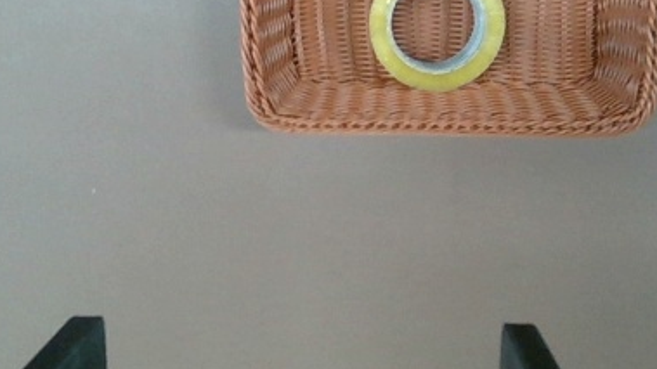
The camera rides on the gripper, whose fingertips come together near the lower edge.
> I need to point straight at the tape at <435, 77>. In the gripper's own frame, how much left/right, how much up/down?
Right: 8.7 centimeters and up: 5.0 centimeters.
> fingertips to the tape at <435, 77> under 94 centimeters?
Yes.
